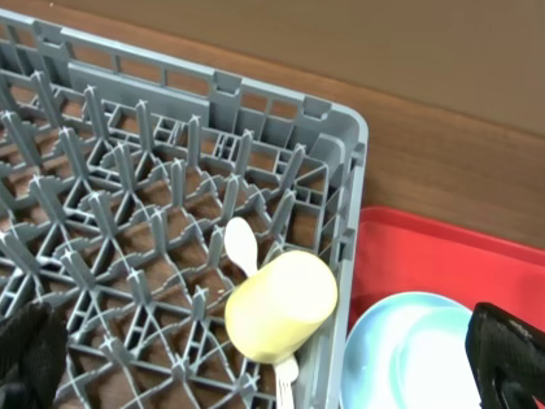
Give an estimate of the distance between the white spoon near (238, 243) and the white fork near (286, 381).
Around 0.128 m

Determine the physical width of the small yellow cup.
Around 0.061 m

